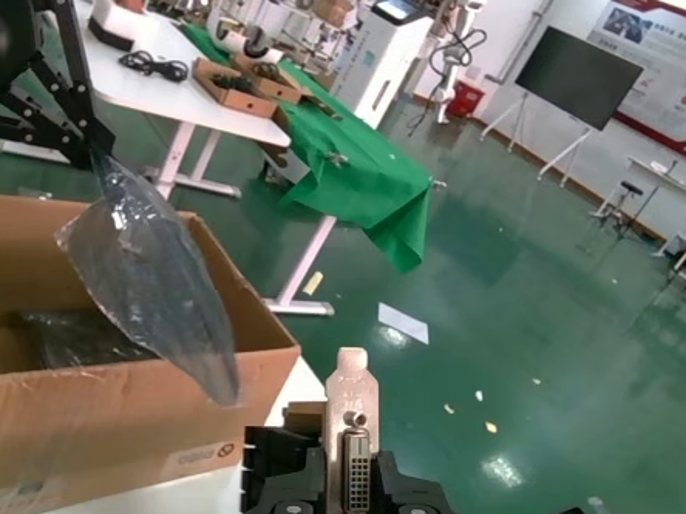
Between the surface at (549,153) and the surface at (631,317), the object deeper in the scene is the surface at (549,153).
Between the surface at (603,87) and the surface at (513,445), the object deeper in the scene is the surface at (603,87).
Between the surface at (646,210) and the surface at (408,250), the object deeper in the scene is the surface at (646,210).
The estimated depth of the surface at (450,397) from the camera is 244 centimetres.
The actual distance between the surface at (513,445) and the surface at (646,210) is close to 517 centimetres.
The real-world distance between the surface at (408,250) and the surface at (450,397) is approximately 64 centimetres.
The vector from the surface at (549,153) to the surface at (603,87) has a length of 100 centimetres.
